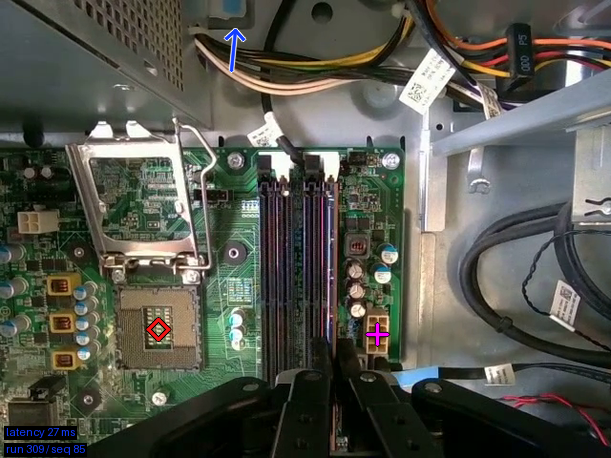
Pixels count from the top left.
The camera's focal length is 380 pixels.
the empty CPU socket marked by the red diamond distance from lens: 18 cm
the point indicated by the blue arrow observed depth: 18 cm
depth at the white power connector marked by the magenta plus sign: 17 cm
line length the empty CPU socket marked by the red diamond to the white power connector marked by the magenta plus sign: 11 cm
